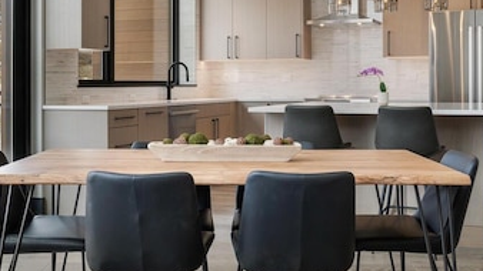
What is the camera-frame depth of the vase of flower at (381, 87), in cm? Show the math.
Edges: (363, 68), (388, 103)
Actual size across the view: about 32.0 cm
Size in the image = sqrt((388 - 363)^2 + (103 - 68)^2) = 43 px
Focal length: about 630 px
Distance = focal length * actual size / size in the image = 630 * 32.0 / 43 = 468.8 cm
